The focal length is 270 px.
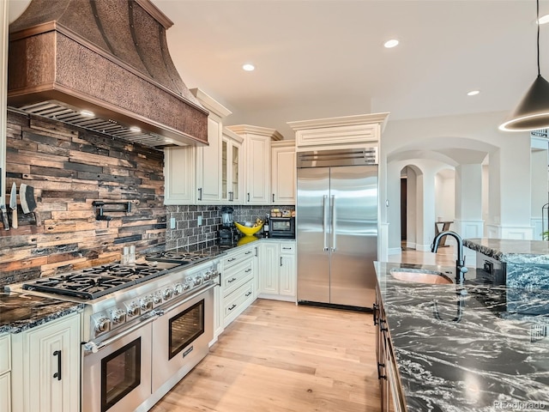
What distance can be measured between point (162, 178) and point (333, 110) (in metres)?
2.85

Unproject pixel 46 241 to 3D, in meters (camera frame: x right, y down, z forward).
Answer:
(-1.51, 0.24, 1.80)

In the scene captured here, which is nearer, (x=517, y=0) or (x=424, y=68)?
(x=517, y=0)

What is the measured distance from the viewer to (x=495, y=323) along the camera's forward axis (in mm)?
1110

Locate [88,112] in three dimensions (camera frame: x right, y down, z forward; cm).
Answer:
(-112, -56, 164)

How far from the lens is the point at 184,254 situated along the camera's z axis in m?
2.66

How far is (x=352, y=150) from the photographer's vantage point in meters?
3.61

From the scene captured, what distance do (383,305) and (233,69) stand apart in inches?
117

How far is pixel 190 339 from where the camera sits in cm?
226

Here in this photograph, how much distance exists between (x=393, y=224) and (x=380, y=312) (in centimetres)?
680

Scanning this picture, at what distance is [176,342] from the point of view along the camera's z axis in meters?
2.11

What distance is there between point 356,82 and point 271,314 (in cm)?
318

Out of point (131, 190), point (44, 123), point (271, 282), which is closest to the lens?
point (44, 123)

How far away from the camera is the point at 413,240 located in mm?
8844

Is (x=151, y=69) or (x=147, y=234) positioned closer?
(x=151, y=69)

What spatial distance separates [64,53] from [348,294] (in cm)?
362

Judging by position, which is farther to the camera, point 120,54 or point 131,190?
point 131,190

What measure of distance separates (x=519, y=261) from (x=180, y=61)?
342 cm

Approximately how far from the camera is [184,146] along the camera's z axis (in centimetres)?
276

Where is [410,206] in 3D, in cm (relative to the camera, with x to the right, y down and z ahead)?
(450, 1, 904)

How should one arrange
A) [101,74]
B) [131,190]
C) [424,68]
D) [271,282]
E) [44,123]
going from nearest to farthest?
[101,74], [44,123], [131,190], [424,68], [271,282]

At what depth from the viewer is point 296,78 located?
3.39m

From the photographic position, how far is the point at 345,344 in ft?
9.12
